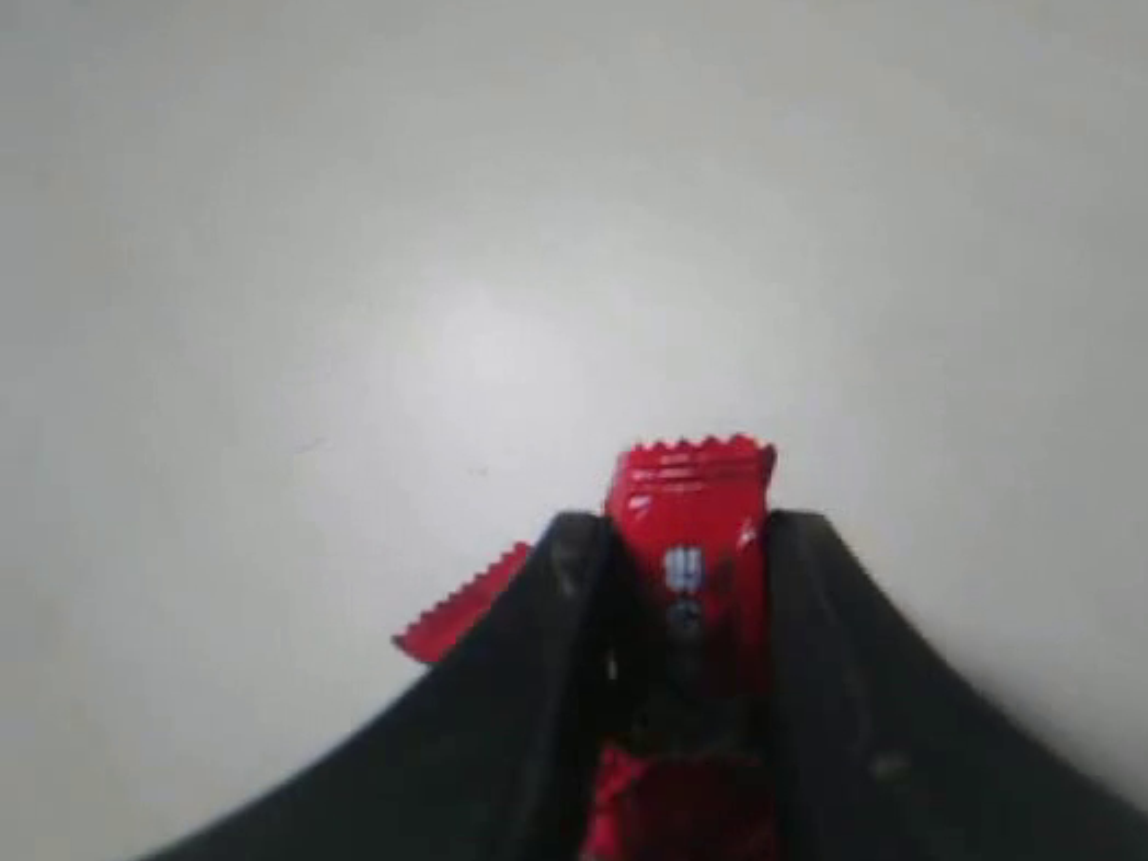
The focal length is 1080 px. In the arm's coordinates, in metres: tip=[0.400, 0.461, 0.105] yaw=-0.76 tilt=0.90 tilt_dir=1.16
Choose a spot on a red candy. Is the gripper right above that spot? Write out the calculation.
Red candy: at (691, 555)
Spot straight below the gripper: (692, 590)
Gap right in the picture ~ 0.005 m
Gap up in the picture ~ 0.001 m
Picture right, in the arm's axes = (cos(yaw), sin(yaw)) = (cos(-0.76), sin(-0.76)) = (0.725, -0.689)
Picture up, in the arm's axes = (-sin(yaw), cos(yaw)) = (0.689, 0.725)
Move = gap right * picture right + gap up * picture up = 0.005 * (0.725, -0.689) + 0.001 * (0.689, 0.725) = (0.004, -0.003) m
New position = tip + move = (0.400, 0.461) + (0.004, -0.003) = (0.404, 0.458) m
Length of the move = sqrt(0.004**2 + (-0.003)**2) = 0.005 m
Lined up (within 0.02 m)? 0.005 < 0.02, so yes
